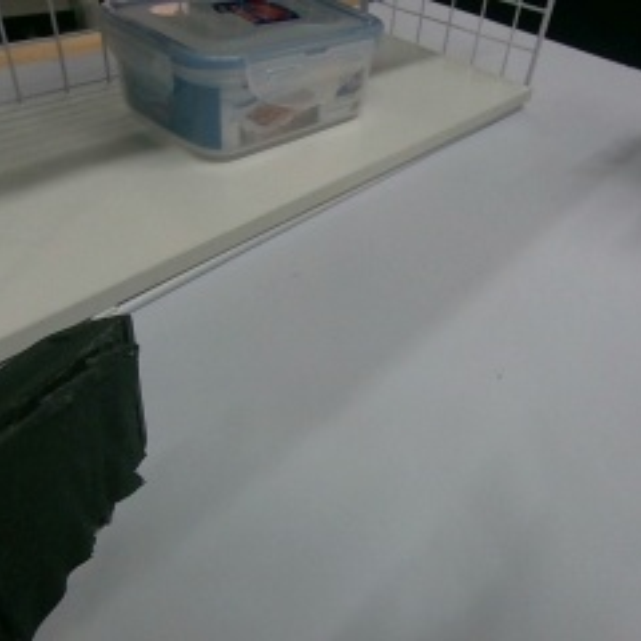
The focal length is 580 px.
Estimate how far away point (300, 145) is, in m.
0.304
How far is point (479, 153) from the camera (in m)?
0.355
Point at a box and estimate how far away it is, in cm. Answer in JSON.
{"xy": [244, 70], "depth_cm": 25.1}
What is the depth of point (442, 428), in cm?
19.4
